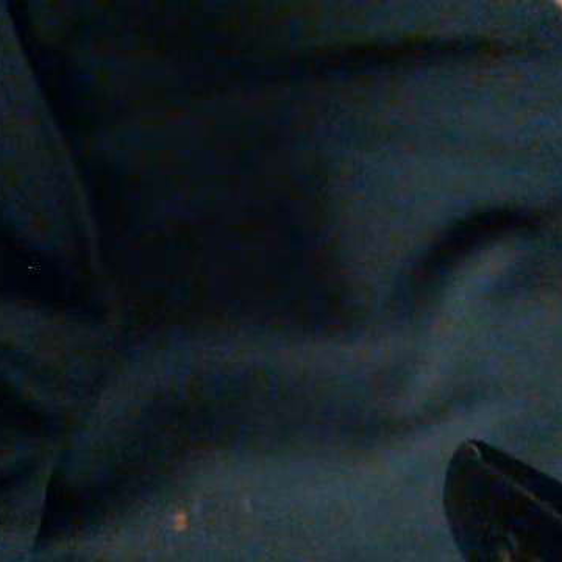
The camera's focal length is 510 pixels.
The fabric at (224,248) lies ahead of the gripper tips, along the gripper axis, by 0.046 metres.
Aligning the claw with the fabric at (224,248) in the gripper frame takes 0.003 metres to the right and 0.025 metres up.
